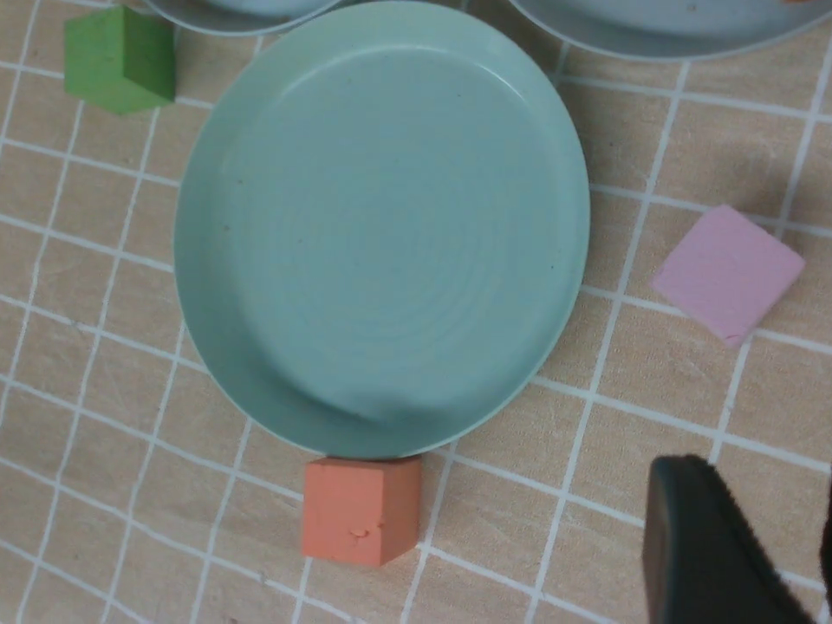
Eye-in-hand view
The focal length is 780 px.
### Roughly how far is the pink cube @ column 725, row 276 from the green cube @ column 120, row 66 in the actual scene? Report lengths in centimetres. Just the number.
27.3

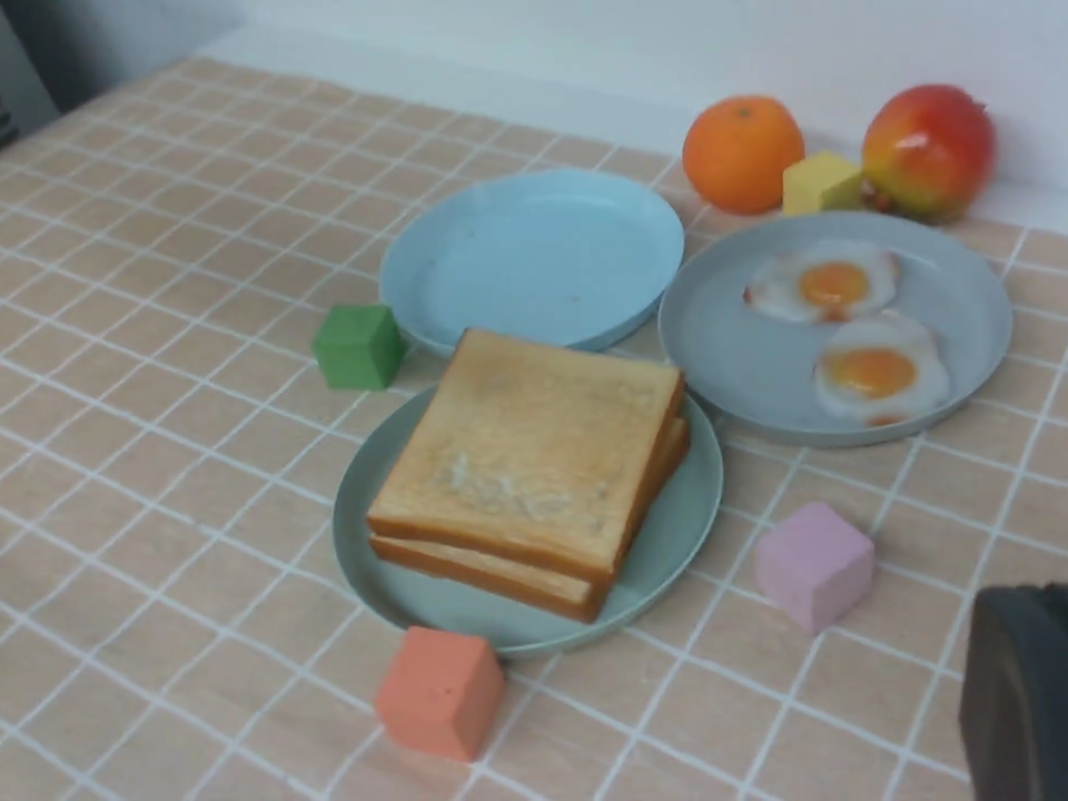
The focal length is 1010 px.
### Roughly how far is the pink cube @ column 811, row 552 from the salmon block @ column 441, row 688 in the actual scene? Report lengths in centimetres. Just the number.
15.7

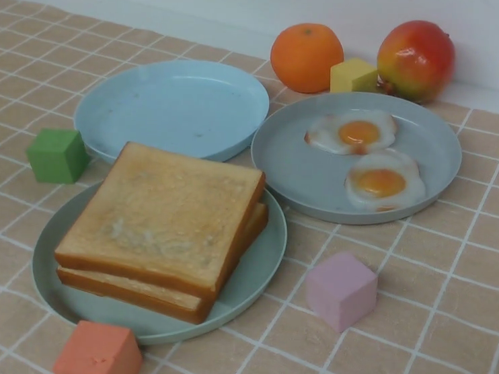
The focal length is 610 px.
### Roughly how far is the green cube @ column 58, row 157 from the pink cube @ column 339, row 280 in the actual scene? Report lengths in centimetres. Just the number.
27.6

